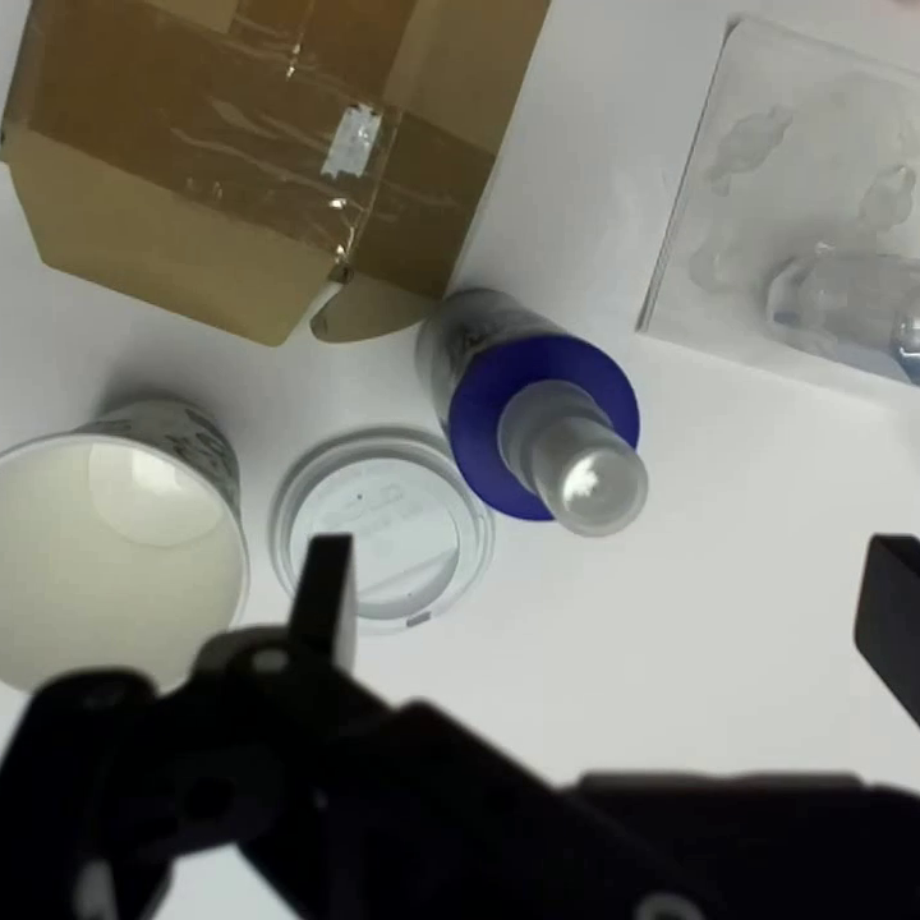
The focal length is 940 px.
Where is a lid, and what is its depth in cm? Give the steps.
Position in the image: (377, 490)
Edge pixels: (319, 447), (432, 618)
Apparent size = sqrt((432 - 319)**2 + (618 - 447)**2) = 205 px
Actual size ~ 8.5 cm
Distance = focal length * actual size / apparent size = 940 * 8.5 / 205 = 39.0 cm
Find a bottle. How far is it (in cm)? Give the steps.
Position in the image: (530, 391)
Edge pixels: (483, 500), (579, 338)
Apparent size = sqrt((579 - 483)**2 + (500 - 338)**2) = 188 px
Actual size ~ 5.0 cm
Distance = focal length * actual size / apparent size = 940 * 5.0 / 188 = 25.0 cm
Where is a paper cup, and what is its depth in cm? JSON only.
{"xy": [93, 557], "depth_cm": 33.9}
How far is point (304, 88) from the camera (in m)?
0.296
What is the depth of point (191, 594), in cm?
32.1
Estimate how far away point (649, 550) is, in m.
0.408
